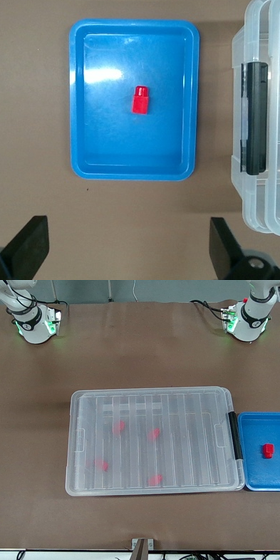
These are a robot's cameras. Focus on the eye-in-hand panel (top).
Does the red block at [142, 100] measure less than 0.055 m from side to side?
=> yes
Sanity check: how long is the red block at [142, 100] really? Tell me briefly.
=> Roughly 0.058 m.
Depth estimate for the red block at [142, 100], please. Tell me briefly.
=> Estimated at 0.566 m.
